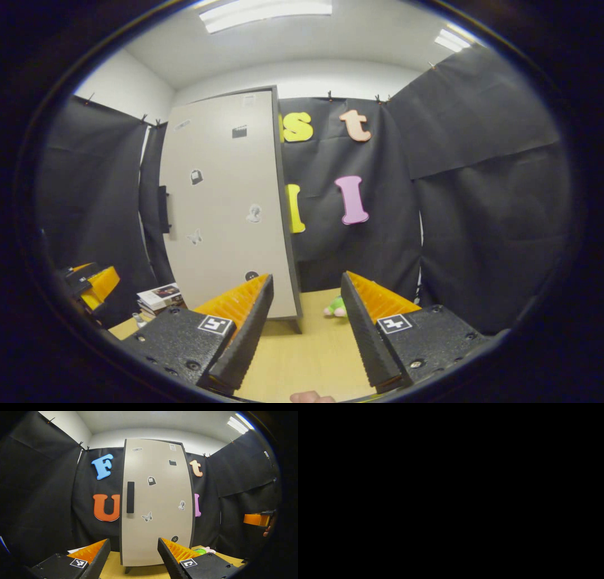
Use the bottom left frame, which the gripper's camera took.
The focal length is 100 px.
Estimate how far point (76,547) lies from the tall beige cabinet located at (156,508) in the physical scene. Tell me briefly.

About 981 millimetres apart.

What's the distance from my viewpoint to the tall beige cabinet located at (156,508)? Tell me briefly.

Roughly 424 millimetres.

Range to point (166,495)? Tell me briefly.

448 millimetres.

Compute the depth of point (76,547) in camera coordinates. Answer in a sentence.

It's 666 millimetres away.

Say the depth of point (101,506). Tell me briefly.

Depth: 837 millimetres.

